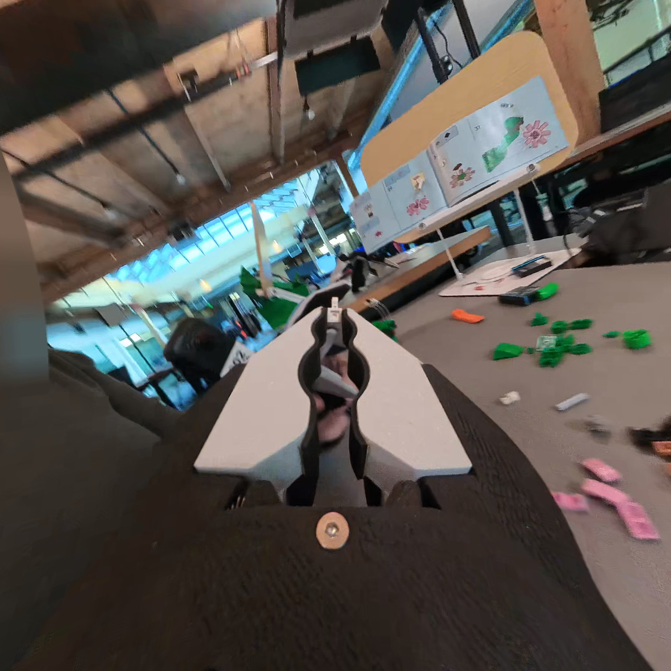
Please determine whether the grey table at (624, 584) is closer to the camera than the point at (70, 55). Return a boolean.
true
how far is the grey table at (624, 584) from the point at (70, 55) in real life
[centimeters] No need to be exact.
277
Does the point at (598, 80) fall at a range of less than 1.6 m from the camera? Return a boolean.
false
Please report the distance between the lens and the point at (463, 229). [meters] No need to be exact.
2.35
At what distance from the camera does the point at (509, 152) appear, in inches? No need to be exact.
19
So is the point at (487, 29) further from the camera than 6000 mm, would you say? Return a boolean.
false
